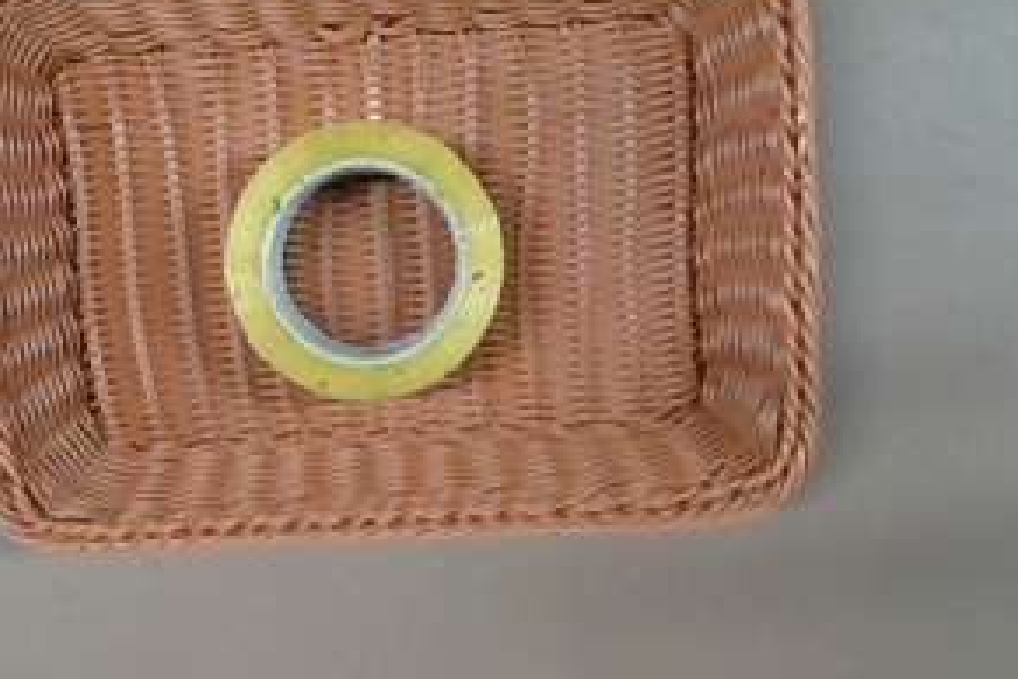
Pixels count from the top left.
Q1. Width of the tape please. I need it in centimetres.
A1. 11.1 centimeters

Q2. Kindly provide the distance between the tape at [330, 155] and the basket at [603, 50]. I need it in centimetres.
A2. 13.2 centimeters

